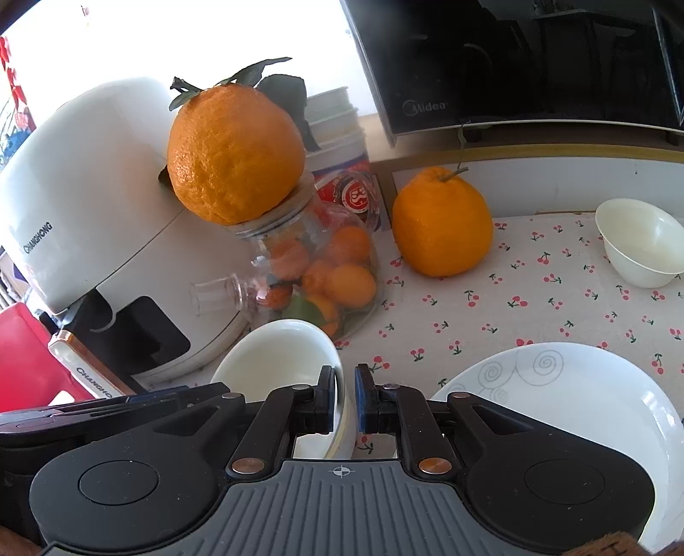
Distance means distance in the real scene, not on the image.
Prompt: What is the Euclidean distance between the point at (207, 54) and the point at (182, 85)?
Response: That's roughly 15 inches.

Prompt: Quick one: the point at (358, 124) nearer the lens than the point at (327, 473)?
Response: No

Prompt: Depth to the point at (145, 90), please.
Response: Looks like 8 inches.

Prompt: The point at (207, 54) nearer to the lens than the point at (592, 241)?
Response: No

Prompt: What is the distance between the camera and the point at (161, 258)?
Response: 9 inches from the camera.

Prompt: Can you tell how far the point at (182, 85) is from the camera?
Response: Roughly 6 inches.

